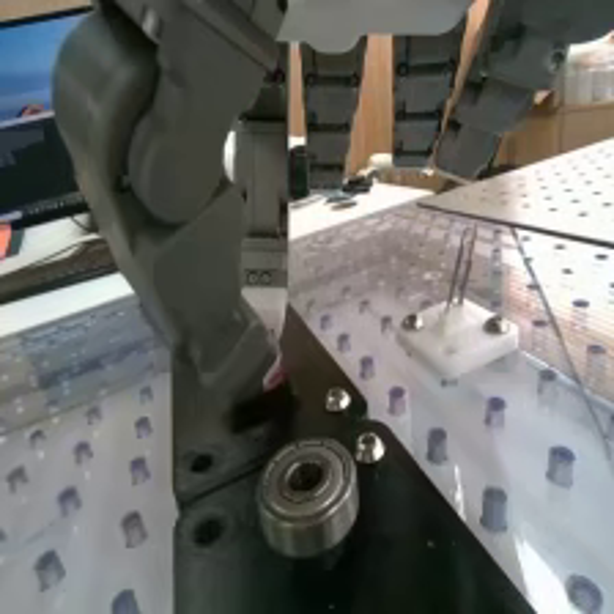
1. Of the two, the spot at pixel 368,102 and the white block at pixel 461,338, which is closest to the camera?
The white block at pixel 461,338
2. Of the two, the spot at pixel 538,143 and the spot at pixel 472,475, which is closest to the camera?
The spot at pixel 472,475
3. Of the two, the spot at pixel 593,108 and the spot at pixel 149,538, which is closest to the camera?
The spot at pixel 149,538
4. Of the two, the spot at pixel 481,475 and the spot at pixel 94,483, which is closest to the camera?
The spot at pixel 481,475
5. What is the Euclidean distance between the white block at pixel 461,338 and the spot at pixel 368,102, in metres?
Roughly 2.870m
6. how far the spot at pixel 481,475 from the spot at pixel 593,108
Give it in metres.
Roughly 2.804m
